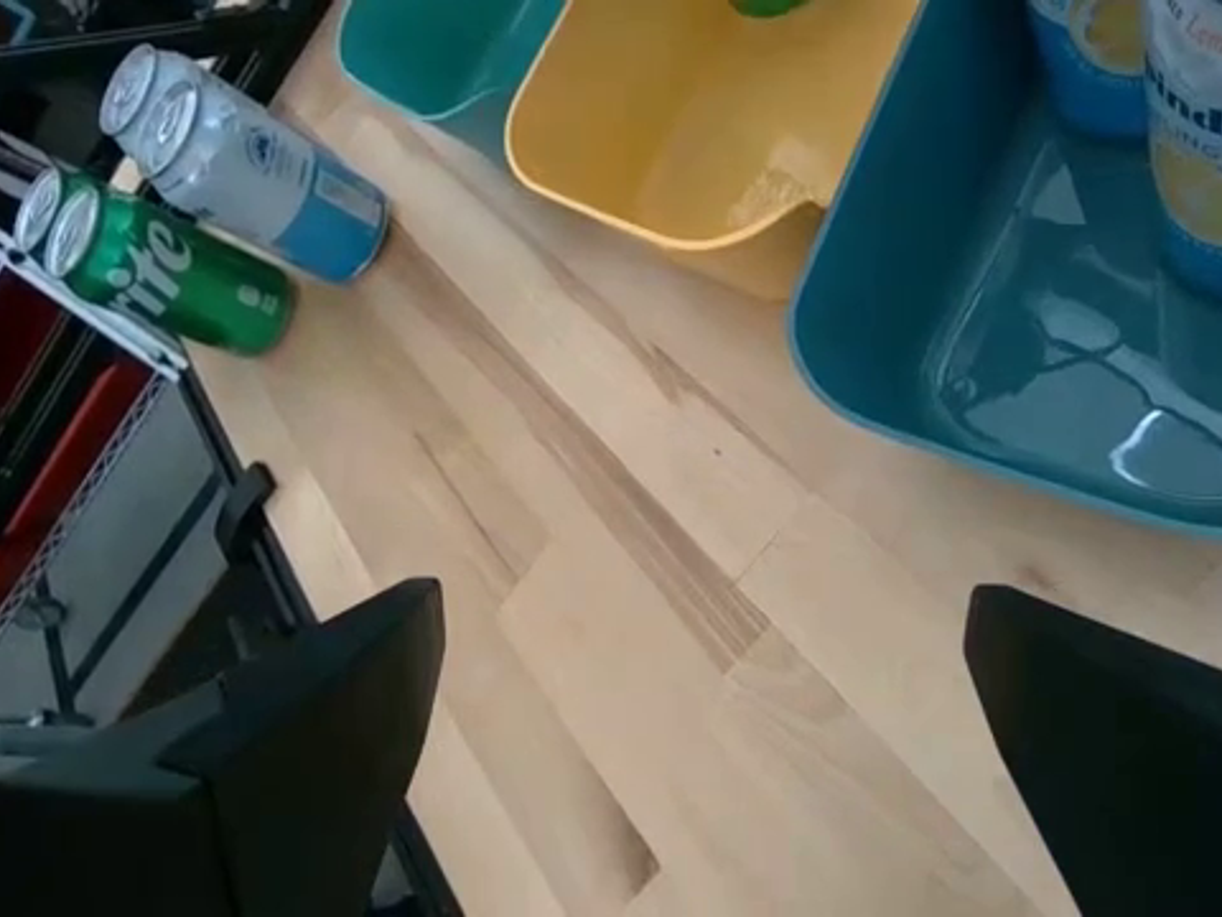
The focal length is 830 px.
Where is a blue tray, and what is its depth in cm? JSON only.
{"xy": [1001, 334], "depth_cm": 27.6}
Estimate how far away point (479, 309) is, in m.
0.430
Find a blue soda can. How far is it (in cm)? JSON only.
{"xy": [238, 169], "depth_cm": 41.2}
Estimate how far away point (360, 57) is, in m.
0.428
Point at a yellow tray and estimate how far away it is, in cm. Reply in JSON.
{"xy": [691, 105], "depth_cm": 37.4}
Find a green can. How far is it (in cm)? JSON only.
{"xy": [143, 266], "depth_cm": 44.8}
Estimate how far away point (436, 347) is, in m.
0.442
